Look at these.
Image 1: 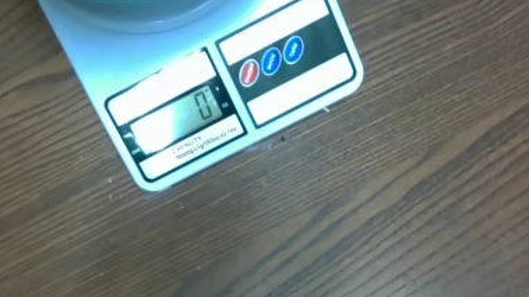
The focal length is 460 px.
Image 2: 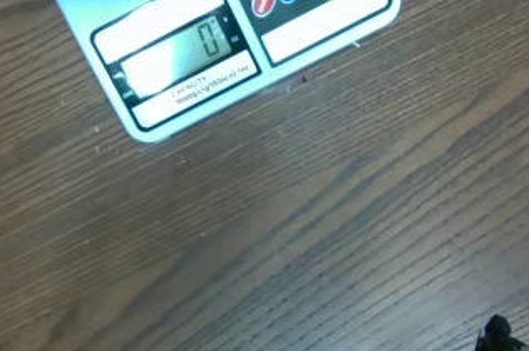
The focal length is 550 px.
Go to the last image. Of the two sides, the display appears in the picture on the left.
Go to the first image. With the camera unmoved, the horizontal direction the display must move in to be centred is right.
